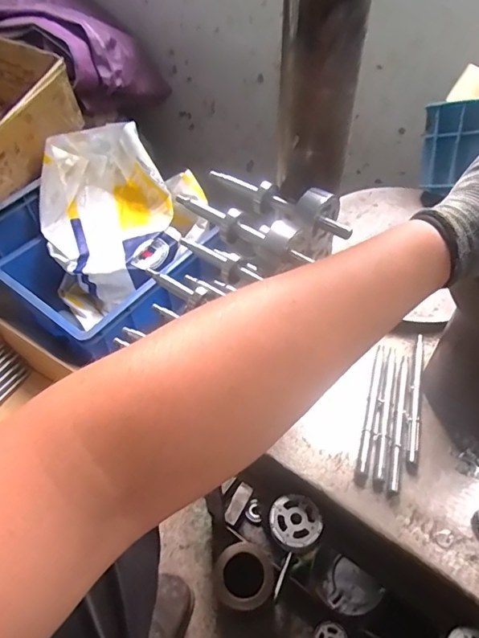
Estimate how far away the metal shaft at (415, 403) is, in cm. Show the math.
Endpoints: (419, 334), (411, 472)
Actual size ≈ 15.1 cm
Size in pixels = sqrt((419 - 411)^2 + (472 - 334)^2) = 138 px
Focal length ≈ 470 px
Distance = focal length * actual size / size in pixels = 470 * 15.1 / 138 = 51.4 cm
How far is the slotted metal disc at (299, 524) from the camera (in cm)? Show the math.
Endpoints: (295, 494), (296, 553)
Actual size ≈ 5.9 cm
Size in pixels = sqrt((296 - 295)^2 + (553 - 494)^2) = 59 px
Distance = focal length * actual size / size in pixels = 470 * 5.9 / 59 = 47.0 cm
